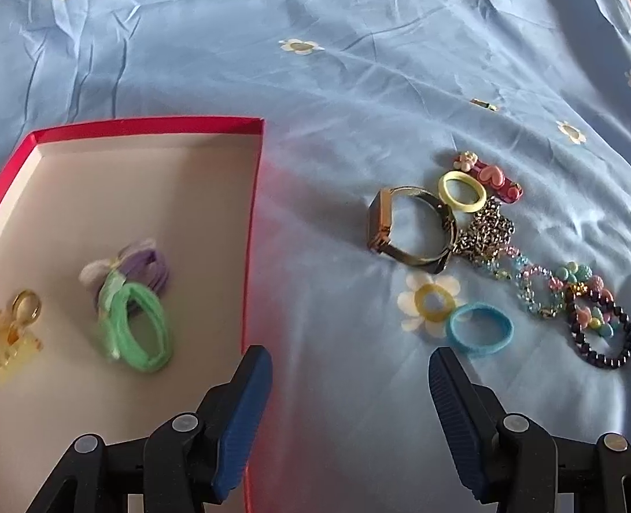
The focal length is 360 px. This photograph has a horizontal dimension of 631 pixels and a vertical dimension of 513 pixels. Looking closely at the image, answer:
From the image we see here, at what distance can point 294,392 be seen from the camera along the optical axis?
0.526 ft

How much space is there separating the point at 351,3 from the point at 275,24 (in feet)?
0.34

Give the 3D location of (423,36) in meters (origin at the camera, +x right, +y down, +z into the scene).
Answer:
(0.131, -0.286, 0.382)

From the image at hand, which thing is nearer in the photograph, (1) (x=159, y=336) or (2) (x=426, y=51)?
(1) (x=159, y=336)

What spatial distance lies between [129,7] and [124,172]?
10.54 inches

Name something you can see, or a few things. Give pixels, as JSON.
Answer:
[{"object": "purple hair tie", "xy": [147, 263]}, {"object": "green hair tie", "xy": [137, 326]}, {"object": "red box", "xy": [250, 253]}]

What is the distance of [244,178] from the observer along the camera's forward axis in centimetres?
23.8

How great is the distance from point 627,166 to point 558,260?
26.3 centimetres

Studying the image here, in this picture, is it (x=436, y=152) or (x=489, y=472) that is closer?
(x=489, y=472)

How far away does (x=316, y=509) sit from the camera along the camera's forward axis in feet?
0.42

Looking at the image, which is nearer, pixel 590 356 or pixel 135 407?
pixel 135 407

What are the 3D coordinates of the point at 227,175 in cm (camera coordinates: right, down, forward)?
(-6.2, -5.6, 23.9)

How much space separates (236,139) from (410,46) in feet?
0.88

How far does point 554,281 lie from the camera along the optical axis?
8.03 inches

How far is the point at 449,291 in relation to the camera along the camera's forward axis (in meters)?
0.20

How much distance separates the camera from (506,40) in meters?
0.41

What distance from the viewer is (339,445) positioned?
0.475ft

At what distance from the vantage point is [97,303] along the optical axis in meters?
0.17
